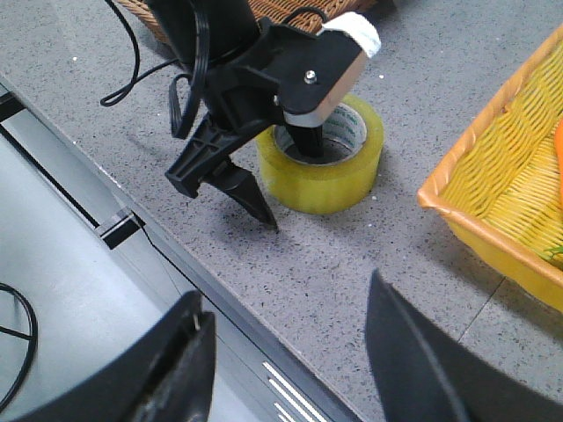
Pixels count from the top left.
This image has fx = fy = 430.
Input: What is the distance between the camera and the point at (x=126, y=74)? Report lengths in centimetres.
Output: 50.8 centimetres
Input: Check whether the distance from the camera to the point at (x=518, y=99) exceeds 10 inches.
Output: yep
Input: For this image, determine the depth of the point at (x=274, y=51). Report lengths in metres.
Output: 0.263 metres
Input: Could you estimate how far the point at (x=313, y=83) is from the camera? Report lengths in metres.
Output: 0.242 metres
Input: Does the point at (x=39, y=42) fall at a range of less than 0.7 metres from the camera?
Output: yep
